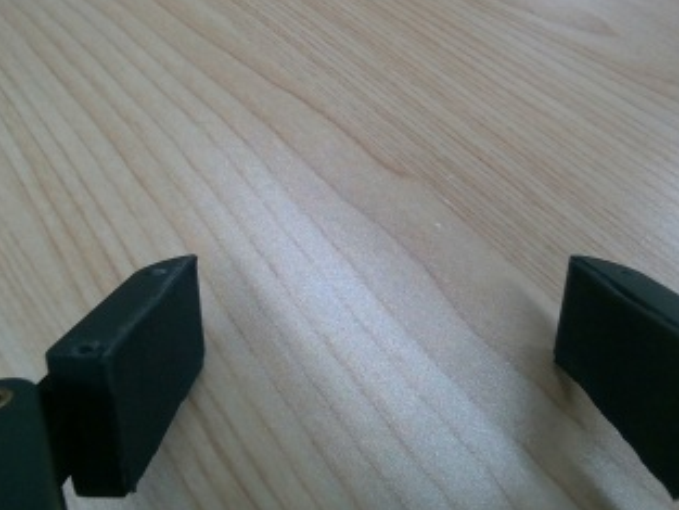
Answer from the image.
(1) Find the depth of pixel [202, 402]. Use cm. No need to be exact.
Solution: 10 cm
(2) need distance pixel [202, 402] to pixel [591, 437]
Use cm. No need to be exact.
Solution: 8 cm
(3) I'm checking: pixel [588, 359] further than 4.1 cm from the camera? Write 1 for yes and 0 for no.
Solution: 1
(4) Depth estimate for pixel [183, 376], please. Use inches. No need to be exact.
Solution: 3 in
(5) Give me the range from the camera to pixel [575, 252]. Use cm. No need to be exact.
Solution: 11 cm
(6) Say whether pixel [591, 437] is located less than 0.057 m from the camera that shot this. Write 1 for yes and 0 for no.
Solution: 0
